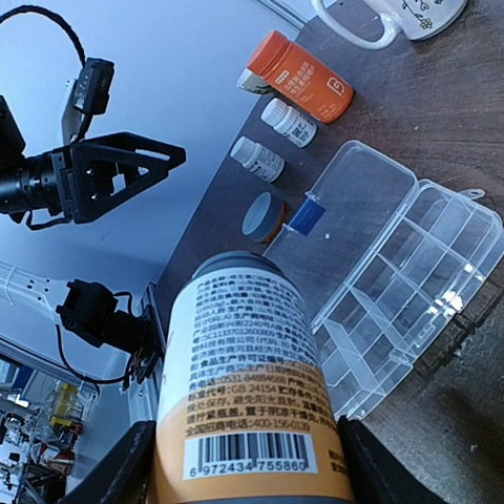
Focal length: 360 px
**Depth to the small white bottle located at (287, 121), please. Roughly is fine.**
37 centimetres

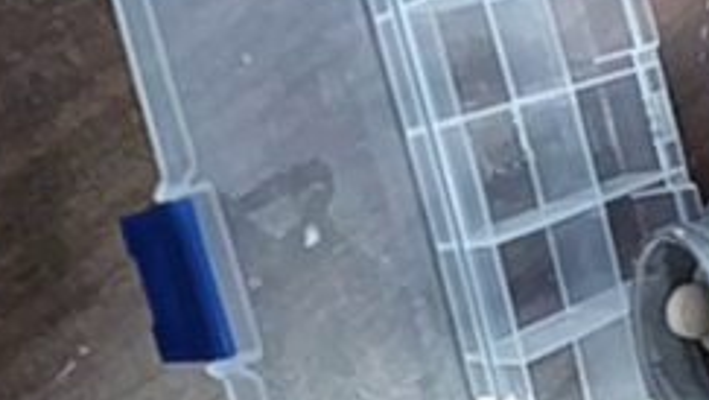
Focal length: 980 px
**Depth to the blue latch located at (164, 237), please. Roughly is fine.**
14 centimetres

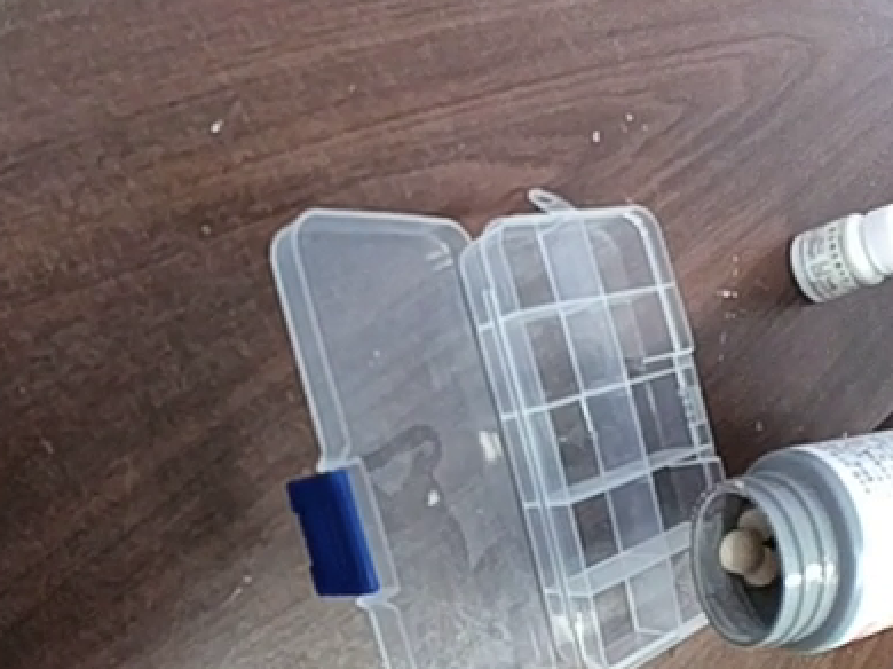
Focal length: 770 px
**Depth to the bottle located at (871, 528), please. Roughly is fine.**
15 centimetres

